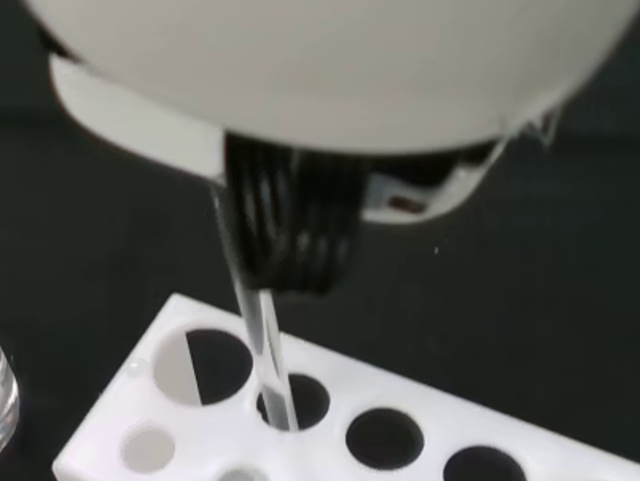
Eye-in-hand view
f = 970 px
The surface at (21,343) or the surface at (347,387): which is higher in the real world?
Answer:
the surface at (347,387)
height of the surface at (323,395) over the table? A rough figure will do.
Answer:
3 inches
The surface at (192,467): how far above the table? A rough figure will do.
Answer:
4 inches
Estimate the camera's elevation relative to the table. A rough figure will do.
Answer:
13 inches
